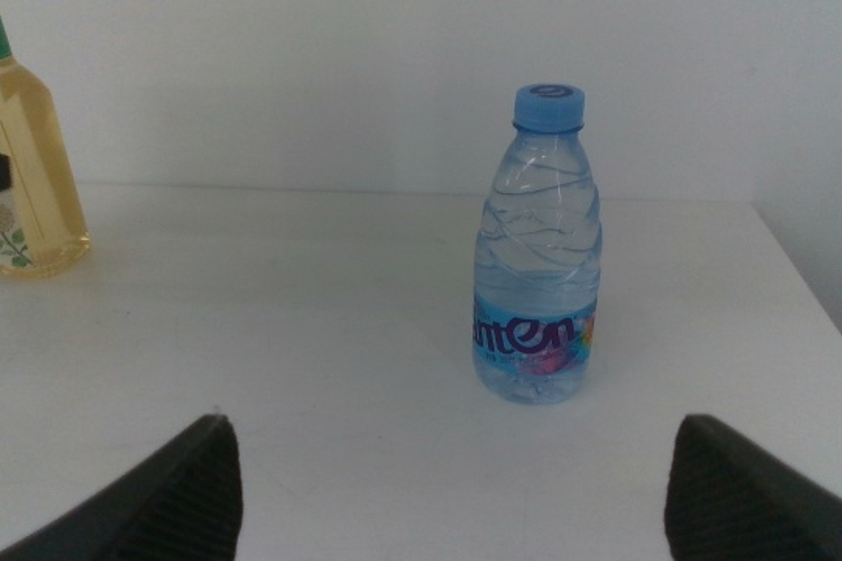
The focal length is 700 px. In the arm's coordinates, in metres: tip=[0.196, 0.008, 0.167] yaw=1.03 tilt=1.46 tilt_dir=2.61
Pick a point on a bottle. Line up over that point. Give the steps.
Bottle: at (537, 271)
Where the gripper would land: below the image
Error right in the image ≈ 0.050 m
Error up in the image ≈ 0.220 m
Image right, in the arm's axes = (cos(yaw), sin(yaw)) = (cos(1.03), sin(1.03)) = (0.515, 0.857)
Image up, in the arm's axes = (-sin(yaw), cos(yaw)) = (-0.857, 0.515)
Move = error right * image right + error up * image up = 0.050 * (0.515, 0.857) + 0.220 * (-0.857, 0.515) = (-0.163, 0.156) m
Goal = tip + move = (0.196, 0.008) + (-0.163, 0.156) = (0.033, 0.164) m
Length of the move = sqrt((-0.163)^2 + 0.156^2) = 0.226 m
Lined up already (within 0.02 m)? 0.226 >= 0.02, so no
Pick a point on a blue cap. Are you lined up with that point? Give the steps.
Blue cap: at (548, 102)
Where the gripper would land: below the image
Error right in the image ≈ 0.051 m
Error up in the image ≈ 0.224 m
Image right, in the arm's axes = (cos(yaw), sin(yaw)) = (cos(1.03), sin(1.03)) = (0.515, 0.857)
Image up, in the arm's axes = (-sin(yaw), cos(yaw)) = (-0.857, 0.515)
Move = error right * image right + error up * image up = 0.051 * (0.515, 0.857) + 0.224 * (-0.857, 0.515) = (-0.166, 0.159) m
Goal = tip + move = (0.196, 0.008) + (-0.166, 0.159) = (0.030, 0.167) m
Length of the move = sqrt((-0.166)^2 + 0.159^2) = 0.230 m
Lined up (within 0.02 m)? 0.230 >= 0.02, so no
